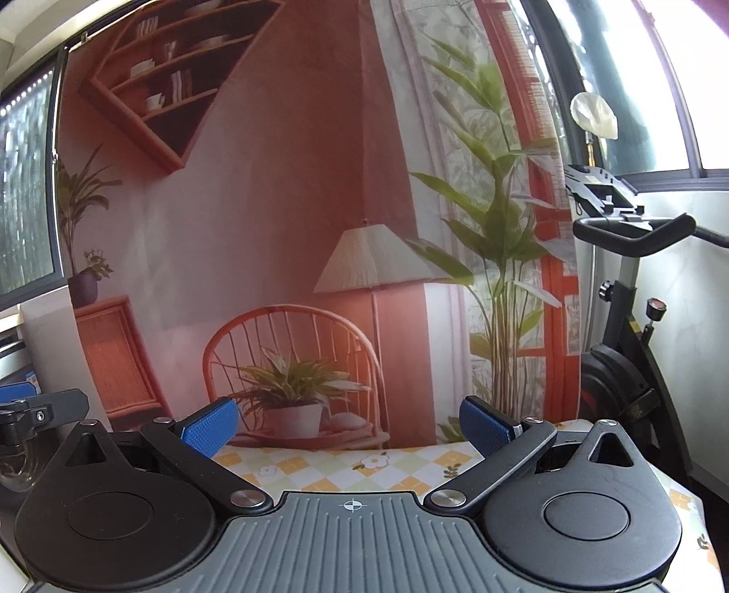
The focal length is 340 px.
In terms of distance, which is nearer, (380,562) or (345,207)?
(380,562)

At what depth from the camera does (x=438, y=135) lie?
62.7 centimetres

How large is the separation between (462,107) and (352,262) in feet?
1.40

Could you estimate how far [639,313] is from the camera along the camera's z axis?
623 millimetres

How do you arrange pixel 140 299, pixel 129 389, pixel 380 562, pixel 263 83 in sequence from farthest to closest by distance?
pixel 129 389, pixel 140 299, pixel 263 83, pixel 380 562

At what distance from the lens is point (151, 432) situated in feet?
0.26

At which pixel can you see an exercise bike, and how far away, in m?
(624, 291), 0.624 m

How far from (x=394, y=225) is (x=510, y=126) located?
0.37m

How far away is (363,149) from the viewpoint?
0.63 m

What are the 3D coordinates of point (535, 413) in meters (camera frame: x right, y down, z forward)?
(0.473, 0.241, 0.745)

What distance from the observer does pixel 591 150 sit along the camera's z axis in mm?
907

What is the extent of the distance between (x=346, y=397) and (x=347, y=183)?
471 millimetres

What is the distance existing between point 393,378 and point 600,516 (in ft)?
2.38

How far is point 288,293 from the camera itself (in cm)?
69.7

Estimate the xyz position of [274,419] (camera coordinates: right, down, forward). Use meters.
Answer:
(-0.180, 0.247, 0.799)

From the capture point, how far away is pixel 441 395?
2.509 feet

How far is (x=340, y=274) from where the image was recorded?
0.69 metres

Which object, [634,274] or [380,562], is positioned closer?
[380,562]
